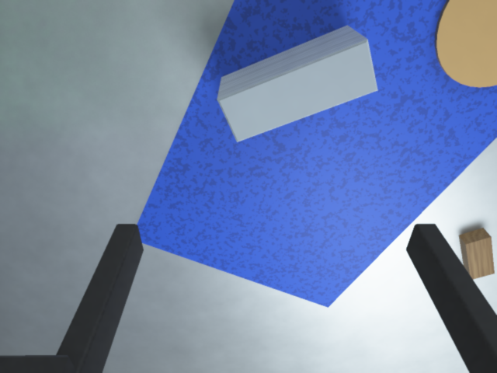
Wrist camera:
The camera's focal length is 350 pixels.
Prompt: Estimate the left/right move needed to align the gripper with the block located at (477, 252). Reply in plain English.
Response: It comes to 24.4 cm to the right.

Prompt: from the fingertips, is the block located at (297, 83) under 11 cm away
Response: No.

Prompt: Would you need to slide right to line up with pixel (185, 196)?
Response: No.

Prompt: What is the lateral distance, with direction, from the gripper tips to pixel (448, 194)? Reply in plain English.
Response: 19.8 cm to the right to line up with pixel (448, 194).

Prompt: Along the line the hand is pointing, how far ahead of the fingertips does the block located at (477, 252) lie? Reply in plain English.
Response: Looks like 18.2 cm.

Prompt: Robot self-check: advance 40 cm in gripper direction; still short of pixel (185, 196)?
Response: No.

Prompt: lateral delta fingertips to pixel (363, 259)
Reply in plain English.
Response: From here, 12.6 cm to the right.

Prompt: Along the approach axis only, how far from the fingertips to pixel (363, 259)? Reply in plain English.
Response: About 19.5 cm along the axis.

